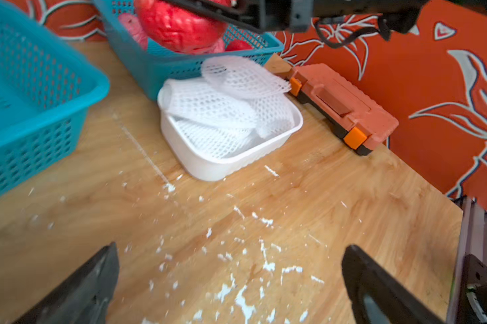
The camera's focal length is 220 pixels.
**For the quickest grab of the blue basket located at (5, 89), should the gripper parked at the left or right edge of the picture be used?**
left

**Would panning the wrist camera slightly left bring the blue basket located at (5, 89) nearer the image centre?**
yes

